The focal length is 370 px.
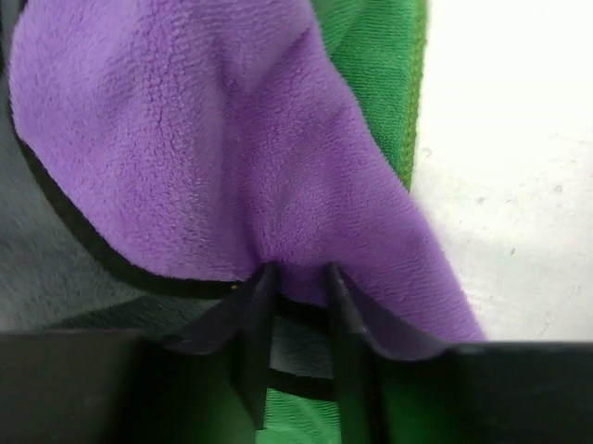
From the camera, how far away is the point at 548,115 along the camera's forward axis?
0.413 feet

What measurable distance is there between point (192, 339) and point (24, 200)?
151 mm

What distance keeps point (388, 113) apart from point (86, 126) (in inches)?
4.95

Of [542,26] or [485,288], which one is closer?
[542,26]

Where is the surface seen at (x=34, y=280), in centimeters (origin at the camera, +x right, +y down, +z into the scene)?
(-12.8, 2.5, 17.1)

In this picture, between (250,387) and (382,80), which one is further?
(382,80)

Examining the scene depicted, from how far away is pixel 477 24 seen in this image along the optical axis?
0.402 feet

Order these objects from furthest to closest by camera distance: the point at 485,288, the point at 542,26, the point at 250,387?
the point at 485,288 → the point at 542,26 → the point at 250,387

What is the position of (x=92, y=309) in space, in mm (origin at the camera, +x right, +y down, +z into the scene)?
(-100, 39, 170)

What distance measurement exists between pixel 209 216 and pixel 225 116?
0.137 feet

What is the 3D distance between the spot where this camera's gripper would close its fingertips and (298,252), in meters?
0.012

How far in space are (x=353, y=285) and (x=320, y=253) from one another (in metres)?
0.029

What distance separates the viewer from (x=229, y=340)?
0.228ft

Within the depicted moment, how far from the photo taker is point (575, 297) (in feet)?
0.459

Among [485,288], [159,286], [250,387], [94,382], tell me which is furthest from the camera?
[159,286]

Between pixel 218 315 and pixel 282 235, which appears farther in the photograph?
pixel 282 235

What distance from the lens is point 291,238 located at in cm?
14.4

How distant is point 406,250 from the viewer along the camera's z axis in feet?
0.476

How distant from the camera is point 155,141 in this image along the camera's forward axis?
0.145 meters

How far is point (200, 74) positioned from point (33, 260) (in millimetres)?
120

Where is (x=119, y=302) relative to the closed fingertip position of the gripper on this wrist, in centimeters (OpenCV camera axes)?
(-8.5, 1.7, 2.0)

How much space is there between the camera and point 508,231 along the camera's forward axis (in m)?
0.138

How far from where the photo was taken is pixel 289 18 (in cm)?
12.8

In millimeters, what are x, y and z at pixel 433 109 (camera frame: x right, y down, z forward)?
(47, -43, 131)

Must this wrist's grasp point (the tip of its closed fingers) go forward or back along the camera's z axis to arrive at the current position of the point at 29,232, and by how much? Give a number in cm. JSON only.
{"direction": "forward", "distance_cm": 2.1}

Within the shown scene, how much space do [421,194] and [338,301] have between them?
0.060 m

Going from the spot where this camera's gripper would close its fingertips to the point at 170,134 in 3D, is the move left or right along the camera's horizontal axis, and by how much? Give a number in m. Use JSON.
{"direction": "left", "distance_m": 0.051}
